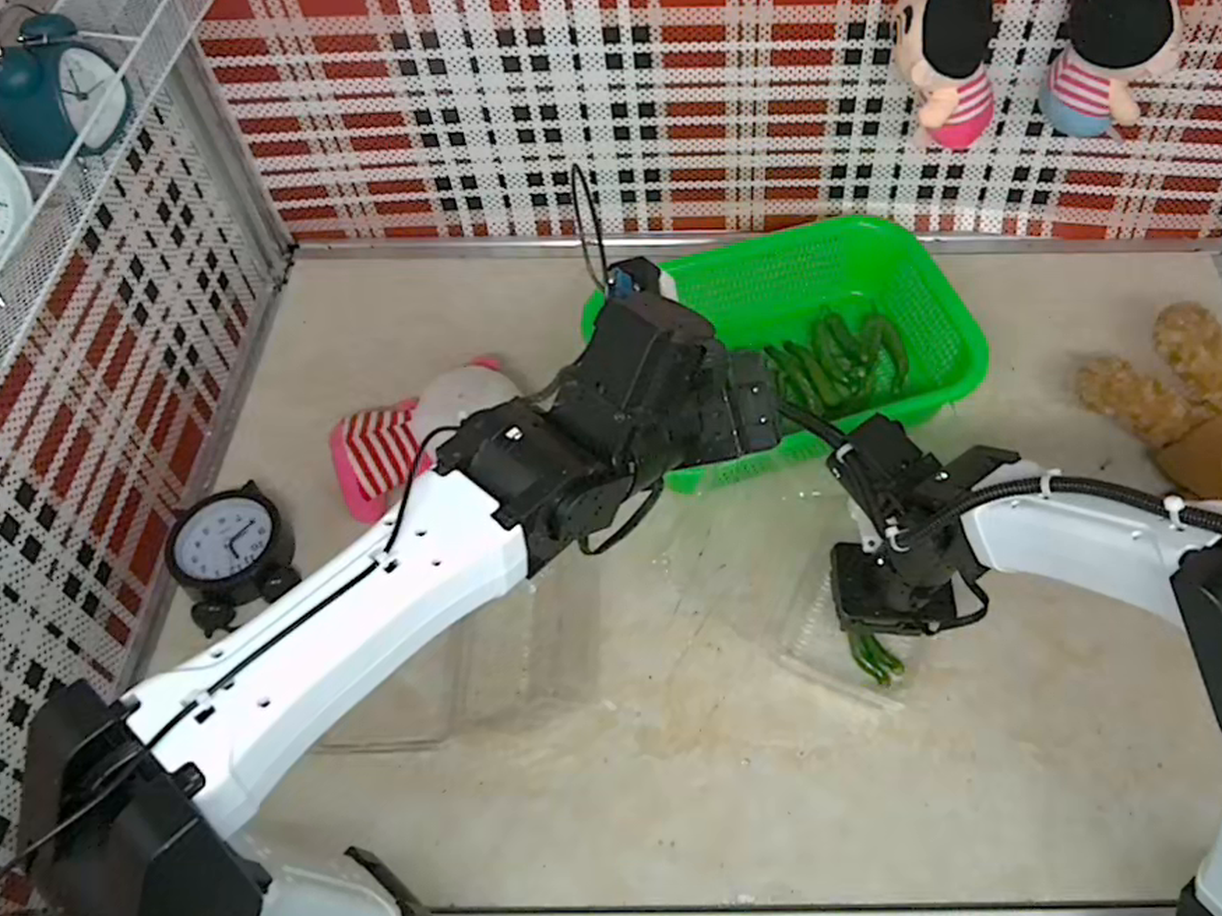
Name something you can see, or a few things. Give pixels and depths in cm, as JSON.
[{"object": "hanging doll striped shirt", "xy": [1123, 23], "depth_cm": 94.0}, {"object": "hanging doll pink shirt", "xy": [946, 23], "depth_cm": 93.6}, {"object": "teal alarm clock", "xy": [55, 95], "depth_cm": 72.5}]
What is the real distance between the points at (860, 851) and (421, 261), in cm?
82.4
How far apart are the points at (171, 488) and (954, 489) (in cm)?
81.7
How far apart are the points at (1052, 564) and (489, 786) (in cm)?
51.3
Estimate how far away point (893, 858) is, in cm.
81.4
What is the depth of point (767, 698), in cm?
89.0
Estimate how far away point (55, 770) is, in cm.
41.2
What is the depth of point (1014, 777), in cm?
85.5
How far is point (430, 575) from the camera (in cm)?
48.5
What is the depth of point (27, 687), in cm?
83.4
